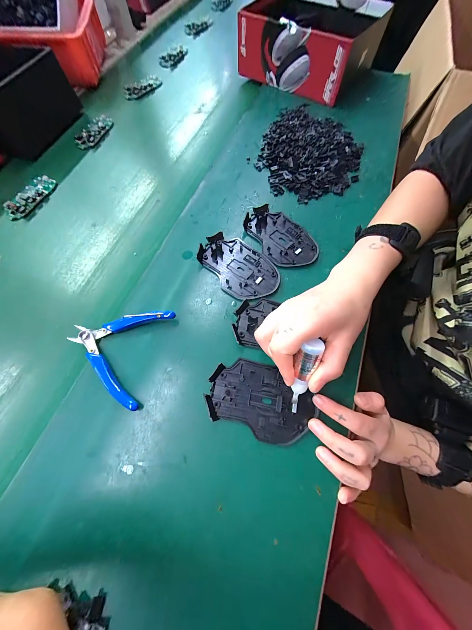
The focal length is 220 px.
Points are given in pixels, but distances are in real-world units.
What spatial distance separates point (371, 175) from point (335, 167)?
62mm

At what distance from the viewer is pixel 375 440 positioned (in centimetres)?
23.0

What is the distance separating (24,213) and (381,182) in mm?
590

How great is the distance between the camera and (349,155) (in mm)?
388

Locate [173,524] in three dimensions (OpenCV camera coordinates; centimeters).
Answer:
(-5.7, 19.2, 20.3)

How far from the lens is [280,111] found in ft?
1.45

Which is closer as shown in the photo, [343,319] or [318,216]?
[343,319]

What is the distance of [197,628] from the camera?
18.0cm

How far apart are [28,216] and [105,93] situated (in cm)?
42.4

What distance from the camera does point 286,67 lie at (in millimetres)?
454

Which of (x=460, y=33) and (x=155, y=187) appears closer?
(x=155, y=187)

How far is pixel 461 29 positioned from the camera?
0.49m

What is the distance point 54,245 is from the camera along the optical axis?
342 mm

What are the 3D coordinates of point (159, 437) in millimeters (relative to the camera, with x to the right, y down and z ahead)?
(-78, 126, 228)

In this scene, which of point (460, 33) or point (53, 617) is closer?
point (53, 617)

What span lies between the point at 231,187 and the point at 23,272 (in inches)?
13.45

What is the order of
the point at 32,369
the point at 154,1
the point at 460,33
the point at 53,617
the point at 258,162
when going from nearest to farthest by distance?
the point at 53,617
the point at 32,369
the point at 258,162
the point at 460,33
the point at 154,1

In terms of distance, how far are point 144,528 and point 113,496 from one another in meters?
0.04

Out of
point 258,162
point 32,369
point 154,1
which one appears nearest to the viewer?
point 32,369

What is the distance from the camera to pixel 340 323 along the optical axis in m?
0.20

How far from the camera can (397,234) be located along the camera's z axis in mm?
250

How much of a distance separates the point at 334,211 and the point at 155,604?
48.7 centimetres

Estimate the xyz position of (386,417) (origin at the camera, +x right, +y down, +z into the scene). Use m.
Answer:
(0.172, 0.117, 0.252)
